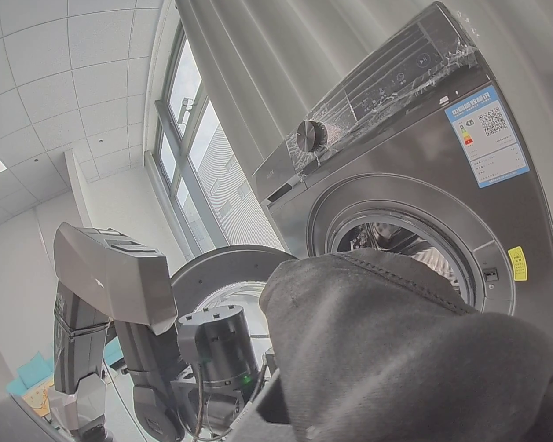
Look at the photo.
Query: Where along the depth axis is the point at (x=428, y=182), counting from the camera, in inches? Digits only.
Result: 10.5
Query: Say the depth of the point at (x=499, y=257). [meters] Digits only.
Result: 0.216
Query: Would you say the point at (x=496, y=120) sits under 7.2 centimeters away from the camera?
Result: No
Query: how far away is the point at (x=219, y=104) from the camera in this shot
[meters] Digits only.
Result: 1.319
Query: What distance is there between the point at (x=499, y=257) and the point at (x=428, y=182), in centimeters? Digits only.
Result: 15.0
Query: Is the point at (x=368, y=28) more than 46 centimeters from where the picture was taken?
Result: Yes
